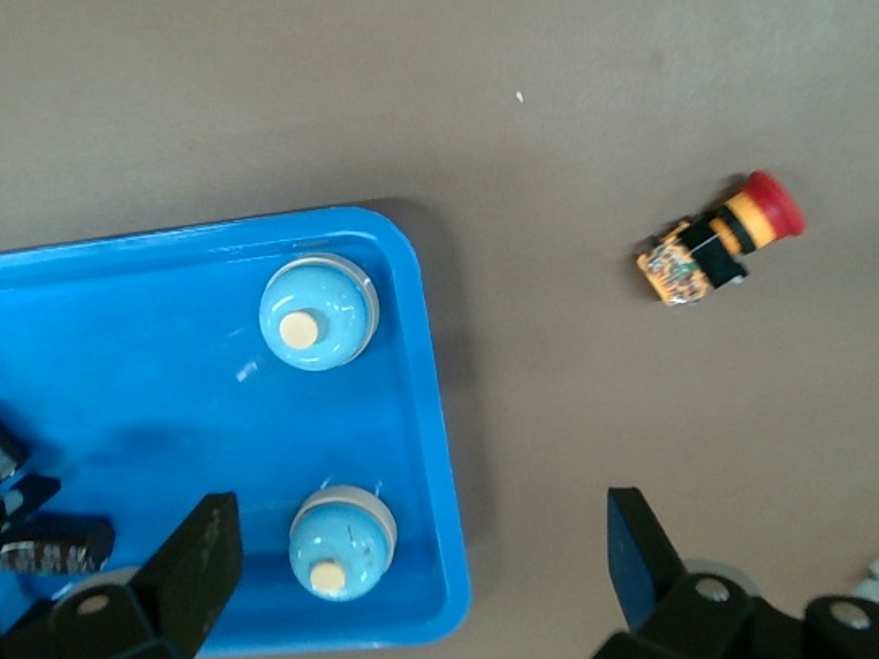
L/R offset to the red-capped button from the tips?
Answer: 13.7 cm to the right.
If the hand keeps moving straight where it points, how far until the fingertips are level with the red-capped button?
Answer: Approximately 14.9 cm.
Which direction, up or down in its own view, must the hand go to point right at the red-capped button?
Answer: Up.
